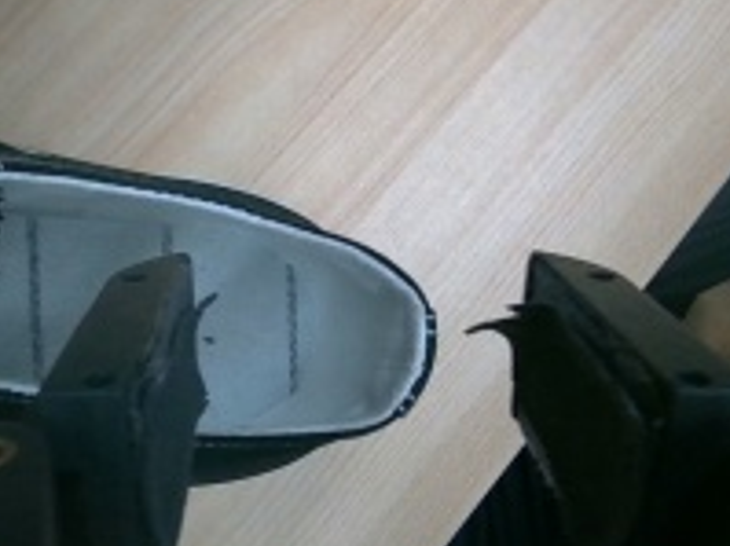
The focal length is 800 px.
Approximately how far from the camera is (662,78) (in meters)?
0.256

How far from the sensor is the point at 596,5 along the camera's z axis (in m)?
0.247

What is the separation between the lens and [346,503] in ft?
0.711

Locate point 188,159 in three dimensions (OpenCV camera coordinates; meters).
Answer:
(-0.045, -0.029, 0.201)

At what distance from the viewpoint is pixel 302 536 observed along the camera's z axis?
21.2cm

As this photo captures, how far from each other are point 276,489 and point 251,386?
0.031 meters

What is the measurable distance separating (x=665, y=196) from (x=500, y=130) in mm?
61

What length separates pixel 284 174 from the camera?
21.1 centimetres

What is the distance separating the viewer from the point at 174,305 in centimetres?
9.8

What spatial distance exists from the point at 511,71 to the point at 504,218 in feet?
0.137

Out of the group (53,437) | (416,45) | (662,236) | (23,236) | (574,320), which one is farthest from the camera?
(662,236)

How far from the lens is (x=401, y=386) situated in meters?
0.137

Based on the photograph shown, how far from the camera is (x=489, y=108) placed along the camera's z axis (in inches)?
9.20

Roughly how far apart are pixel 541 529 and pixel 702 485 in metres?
0.257

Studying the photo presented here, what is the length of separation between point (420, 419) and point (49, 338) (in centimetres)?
10.3

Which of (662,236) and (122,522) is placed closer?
(122,522)

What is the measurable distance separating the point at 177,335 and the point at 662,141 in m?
0.202

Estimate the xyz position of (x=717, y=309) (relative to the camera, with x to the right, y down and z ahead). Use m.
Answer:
(0.143, 0.016, 0.336)

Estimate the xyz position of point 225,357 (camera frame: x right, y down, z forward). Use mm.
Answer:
(-36, 22, 199)

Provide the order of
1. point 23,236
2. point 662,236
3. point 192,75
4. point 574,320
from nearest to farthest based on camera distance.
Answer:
1. point 574,320
2. point 23,236
3. point 192,75
4. point 662,236

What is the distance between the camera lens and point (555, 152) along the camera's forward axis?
24.2 cm

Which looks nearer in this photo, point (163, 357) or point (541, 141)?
point (163, 357)

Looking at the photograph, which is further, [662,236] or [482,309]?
[662,236]
